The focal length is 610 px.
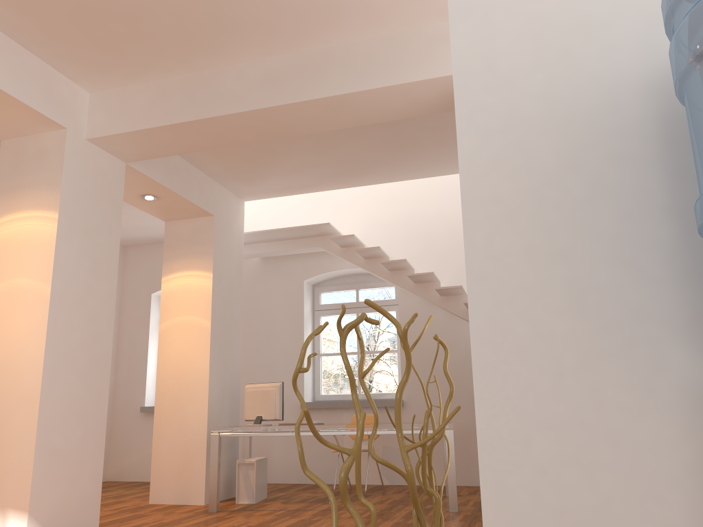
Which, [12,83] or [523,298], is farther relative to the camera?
[12,83]

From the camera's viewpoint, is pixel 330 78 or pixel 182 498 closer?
pixel 330 78

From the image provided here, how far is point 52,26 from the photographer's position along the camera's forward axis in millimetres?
4061

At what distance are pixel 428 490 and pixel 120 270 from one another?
340 inches

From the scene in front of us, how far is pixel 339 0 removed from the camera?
3.86 m

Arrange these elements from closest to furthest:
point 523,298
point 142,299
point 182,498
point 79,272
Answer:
1. point 523,298
2. point 79,272
3. point 182,498
4. point 142,299

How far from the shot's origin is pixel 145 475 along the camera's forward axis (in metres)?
8.36

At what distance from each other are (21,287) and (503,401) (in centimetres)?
423

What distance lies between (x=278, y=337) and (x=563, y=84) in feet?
23.9

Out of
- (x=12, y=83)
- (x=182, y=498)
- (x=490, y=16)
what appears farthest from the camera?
(x=182, y=498)

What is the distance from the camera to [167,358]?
6.47 meters

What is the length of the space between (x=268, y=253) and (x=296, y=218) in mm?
888

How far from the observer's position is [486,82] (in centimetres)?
127

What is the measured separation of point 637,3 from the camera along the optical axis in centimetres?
121

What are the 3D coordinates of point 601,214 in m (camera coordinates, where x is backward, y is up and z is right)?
(-1.14, 0.09, 0.47)

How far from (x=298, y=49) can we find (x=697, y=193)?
3704 mm

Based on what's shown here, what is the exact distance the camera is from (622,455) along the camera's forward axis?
1.04 metres

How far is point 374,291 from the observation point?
33.4ft

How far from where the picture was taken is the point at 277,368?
8133mm

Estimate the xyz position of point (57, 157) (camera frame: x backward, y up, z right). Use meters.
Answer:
(-4.59, 0.80, -2.22)

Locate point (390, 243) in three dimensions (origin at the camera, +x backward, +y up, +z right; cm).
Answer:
(-806, 26, 51)

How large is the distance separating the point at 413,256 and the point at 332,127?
350cm

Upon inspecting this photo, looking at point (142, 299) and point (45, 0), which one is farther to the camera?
point (142, 299)
